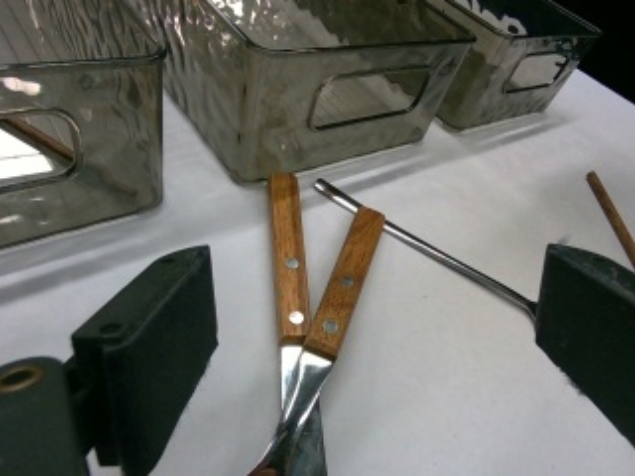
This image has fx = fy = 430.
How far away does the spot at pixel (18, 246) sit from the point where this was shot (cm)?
17.6 centimetres.

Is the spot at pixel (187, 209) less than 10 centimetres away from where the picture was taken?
No.

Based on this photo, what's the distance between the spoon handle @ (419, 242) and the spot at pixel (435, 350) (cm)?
6.3 centimetres.

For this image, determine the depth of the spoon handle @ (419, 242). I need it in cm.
23.0 centimetres.

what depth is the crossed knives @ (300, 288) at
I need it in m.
0.182 metres.

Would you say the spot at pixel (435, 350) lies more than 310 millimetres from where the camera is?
No.

